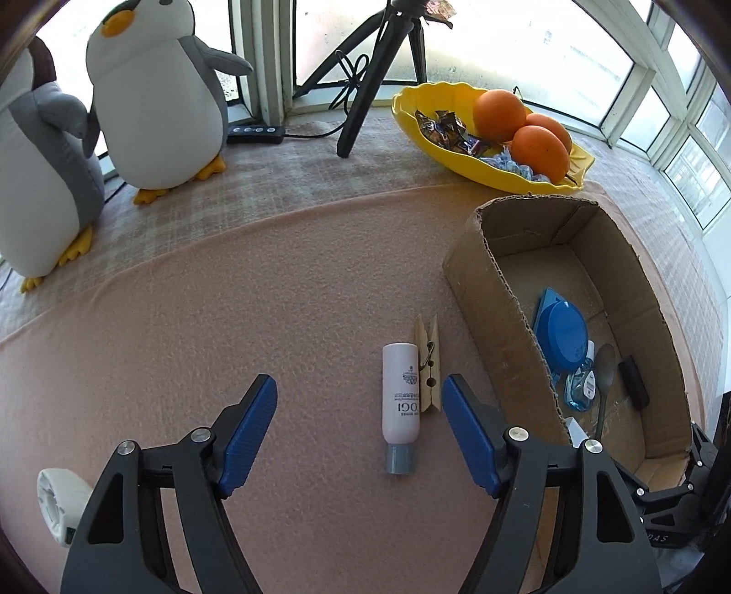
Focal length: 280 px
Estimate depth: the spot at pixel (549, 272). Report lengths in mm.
The spot at pixel (549, 272) sits about 199 mm away.
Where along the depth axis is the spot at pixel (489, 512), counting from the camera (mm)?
The spot at pixel (489, 512) sits about 123 mm away.
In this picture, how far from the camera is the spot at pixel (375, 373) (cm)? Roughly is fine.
Looks like 16 cm.
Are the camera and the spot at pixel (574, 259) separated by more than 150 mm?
Yes.
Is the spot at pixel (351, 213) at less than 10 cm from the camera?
No.
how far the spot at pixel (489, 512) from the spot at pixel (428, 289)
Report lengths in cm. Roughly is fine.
Around 16 cm.
